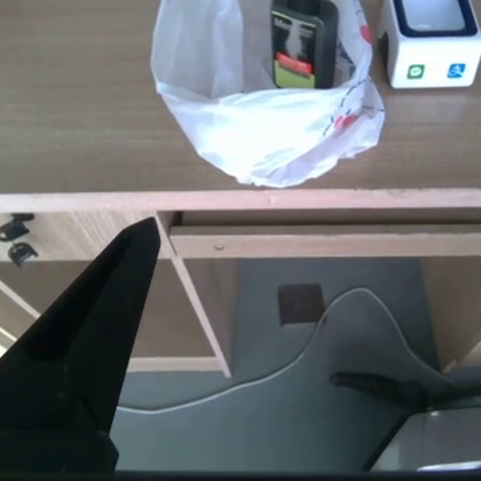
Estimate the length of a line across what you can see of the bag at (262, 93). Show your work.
True size ≈ 21.4 cm
Opposite edges: (161, 93), (378, 93)
Apparent size = 378 − 161 = 217 px
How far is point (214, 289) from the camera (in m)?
0.803
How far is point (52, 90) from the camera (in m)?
0.498
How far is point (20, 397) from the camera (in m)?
0.075
